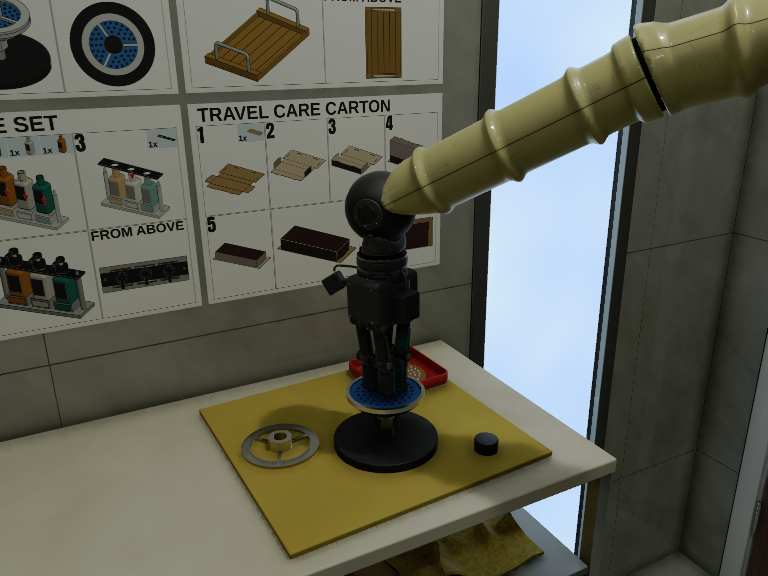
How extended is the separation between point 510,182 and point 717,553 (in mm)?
1235

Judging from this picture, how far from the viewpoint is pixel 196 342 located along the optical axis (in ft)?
3.403

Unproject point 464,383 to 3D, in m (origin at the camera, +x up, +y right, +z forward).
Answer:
(-0.157, 0.133, 1.090)

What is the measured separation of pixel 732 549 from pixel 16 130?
185.4 cm

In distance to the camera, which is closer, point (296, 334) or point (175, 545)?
point (175, 545)

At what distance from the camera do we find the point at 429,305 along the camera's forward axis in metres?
1.225

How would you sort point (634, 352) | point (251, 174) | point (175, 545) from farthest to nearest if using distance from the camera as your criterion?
point (634, 352), point (251, 174), point (175, 545)

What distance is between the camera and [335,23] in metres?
0.989

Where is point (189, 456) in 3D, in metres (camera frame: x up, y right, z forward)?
(-0.230, -0.265, 0.901)

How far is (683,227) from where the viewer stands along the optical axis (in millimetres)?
1489

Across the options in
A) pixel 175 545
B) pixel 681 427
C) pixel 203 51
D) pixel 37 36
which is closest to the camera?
pixel 175 545

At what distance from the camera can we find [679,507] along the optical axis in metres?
1.826

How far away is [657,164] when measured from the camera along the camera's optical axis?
4.566ft

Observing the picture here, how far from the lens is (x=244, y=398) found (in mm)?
1035

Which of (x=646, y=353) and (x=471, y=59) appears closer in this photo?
(x=471, y=59)

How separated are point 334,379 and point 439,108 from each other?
0.486 m

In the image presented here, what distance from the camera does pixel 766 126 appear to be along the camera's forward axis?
4.801ft

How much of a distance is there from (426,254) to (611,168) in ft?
1.547

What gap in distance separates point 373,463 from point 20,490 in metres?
0.447

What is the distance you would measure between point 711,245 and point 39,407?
142.7 cm

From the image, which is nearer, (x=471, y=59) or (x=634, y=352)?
(x=471, y=59)

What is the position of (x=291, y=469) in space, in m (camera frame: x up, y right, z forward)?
(-0.235, -0.120, 0.857)

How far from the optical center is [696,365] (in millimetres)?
1667
